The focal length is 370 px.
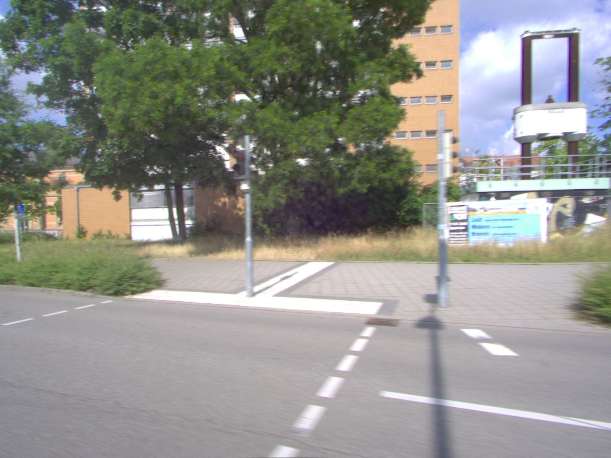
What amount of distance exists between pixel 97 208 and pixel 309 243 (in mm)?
22374

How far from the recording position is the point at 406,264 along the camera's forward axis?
12.4 meters

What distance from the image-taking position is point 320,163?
15193mm

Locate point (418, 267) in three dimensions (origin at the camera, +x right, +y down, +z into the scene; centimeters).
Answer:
(349, 115, 1183)

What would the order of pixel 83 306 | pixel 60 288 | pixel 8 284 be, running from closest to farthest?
pixel 83 306 → pixel 60 288 → pixel 8 284

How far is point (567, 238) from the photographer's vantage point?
12.8 meters

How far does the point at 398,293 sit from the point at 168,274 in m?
7.27

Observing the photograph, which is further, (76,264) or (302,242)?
(302,242)

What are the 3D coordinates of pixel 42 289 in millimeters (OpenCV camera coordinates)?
(-7122, 1585, 9708)

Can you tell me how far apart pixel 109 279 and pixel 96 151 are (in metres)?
12.3

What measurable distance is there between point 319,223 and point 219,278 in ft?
53.0

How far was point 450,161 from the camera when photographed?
7.19m

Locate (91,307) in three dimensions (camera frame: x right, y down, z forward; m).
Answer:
(-4.47, 1.59, 7.55)

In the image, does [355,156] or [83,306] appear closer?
[83,306]

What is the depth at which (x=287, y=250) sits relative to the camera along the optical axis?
51.5 ft

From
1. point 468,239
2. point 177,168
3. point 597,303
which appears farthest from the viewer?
point 177,168

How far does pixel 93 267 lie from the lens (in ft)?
31.6

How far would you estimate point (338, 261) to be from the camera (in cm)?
1344

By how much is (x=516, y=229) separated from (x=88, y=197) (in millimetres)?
31866

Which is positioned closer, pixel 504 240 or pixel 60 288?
pixel 60 288

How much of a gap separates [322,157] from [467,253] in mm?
6629

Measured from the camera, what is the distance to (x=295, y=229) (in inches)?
816

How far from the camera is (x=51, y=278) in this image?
989cm
